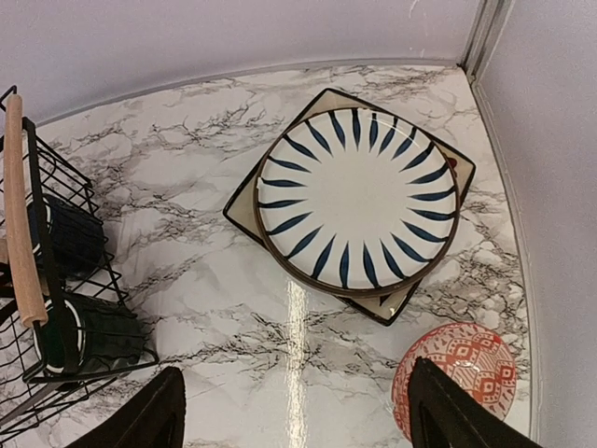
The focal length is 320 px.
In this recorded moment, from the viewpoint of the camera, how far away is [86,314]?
233mm

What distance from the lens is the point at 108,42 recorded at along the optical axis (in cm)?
37.7

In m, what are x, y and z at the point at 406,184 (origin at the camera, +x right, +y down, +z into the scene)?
(0.118, -0.038, 0.314)

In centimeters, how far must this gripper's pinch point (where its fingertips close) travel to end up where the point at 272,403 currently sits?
23.3

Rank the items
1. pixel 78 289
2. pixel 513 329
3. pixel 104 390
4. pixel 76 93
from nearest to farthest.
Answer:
1. pixel 513 329
2. pixel 104 390
3. pixel 78 289
4. pixel 76 93

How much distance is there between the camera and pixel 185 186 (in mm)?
386

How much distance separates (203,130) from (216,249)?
17.1 centimetres

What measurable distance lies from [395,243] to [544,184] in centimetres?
20.3

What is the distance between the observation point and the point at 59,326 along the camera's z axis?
0.180 metres

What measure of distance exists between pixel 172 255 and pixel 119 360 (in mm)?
138

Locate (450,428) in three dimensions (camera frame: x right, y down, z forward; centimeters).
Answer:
(4.0, 5.2, 6.2)

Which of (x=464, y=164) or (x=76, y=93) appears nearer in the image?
(x=464, y=164)

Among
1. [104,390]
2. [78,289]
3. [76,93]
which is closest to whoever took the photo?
[104,390]

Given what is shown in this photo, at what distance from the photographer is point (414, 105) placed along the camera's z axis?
38.5cm

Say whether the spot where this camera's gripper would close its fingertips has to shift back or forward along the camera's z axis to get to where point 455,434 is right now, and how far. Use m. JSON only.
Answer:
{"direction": "back", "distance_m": 0.035}

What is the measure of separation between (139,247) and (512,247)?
1.446ft

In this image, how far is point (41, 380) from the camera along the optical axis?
146 millimetres

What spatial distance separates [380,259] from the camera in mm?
290

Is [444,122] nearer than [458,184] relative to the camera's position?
No

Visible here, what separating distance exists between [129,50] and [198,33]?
4.56 inches

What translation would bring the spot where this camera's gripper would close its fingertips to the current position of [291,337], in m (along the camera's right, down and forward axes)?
(0.000, 0.063, 0.214)

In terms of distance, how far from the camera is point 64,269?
0.286 m

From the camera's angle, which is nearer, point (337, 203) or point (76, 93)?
point (337, 203)

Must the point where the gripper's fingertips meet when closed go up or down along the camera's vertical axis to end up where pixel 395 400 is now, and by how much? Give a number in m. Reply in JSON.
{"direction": "down", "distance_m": 0.094}

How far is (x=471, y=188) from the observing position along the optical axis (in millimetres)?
335

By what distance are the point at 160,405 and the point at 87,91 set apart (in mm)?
583

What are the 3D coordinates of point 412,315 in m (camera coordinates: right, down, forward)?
(0.123, 0.094, 0.298)
